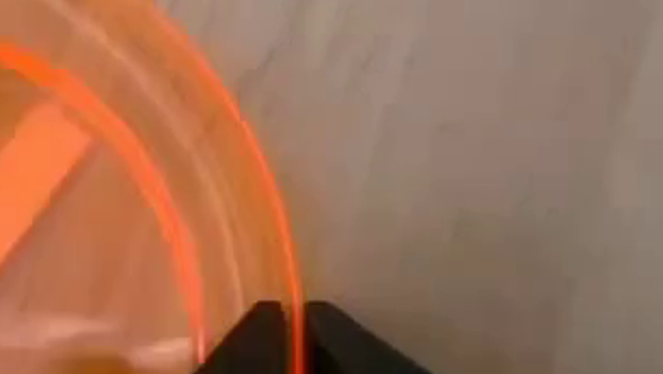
Point [433, 279] has a depth from the camera of 12 centimeters.
Along the camera's viewing axis, point [655, 78] is 12 centimeters out.
Point [333, 288] is at a depth of 12 centimeters.
Judging by eye, point [322, 14] is 13 centimeters from the camera.
